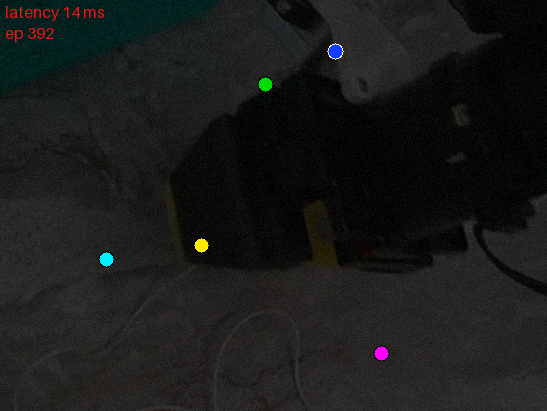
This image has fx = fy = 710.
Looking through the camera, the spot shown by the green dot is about eighteen inches away.
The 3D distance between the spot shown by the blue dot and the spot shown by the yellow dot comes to three inches.
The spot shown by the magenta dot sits fourteen inches from the camera.
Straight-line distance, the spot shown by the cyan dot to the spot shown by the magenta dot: six inches.
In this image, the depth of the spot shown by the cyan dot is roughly thirteen inches.
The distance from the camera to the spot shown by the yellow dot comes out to eleven inches.
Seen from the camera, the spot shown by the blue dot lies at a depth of eleven inches.
